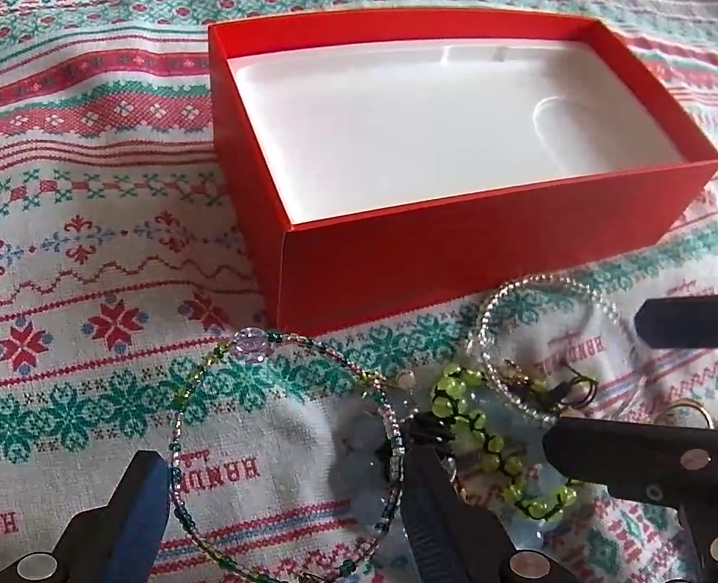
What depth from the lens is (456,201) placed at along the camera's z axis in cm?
13.6

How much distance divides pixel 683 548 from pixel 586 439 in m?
0.077

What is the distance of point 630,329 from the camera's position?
197 millimetres

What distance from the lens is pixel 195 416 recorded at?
14.4cm

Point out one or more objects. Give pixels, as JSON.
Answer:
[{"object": "beaded wire bracelet", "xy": [282, 451]}]

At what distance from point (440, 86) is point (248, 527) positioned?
16.6cm

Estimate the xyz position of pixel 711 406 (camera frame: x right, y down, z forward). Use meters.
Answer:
(0.150, 0.046, 0.187)

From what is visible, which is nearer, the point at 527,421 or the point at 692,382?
the point at 527,421

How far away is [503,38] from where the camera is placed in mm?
211

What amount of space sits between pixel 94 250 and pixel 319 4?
0.577 ft

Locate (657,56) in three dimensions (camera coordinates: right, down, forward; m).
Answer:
(0.212, -0.163, 0.307)

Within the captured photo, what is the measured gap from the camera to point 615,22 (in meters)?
0.323

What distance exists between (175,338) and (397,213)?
72 mm

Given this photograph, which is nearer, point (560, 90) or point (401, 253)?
point (401, 253)

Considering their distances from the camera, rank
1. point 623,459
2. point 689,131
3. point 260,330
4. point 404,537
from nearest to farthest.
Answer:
point 623,459 → point 404,537 → point 260,330 → point 689,131

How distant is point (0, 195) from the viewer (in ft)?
0.510

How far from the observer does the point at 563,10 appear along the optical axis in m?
0.314

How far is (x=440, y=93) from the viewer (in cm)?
19.2
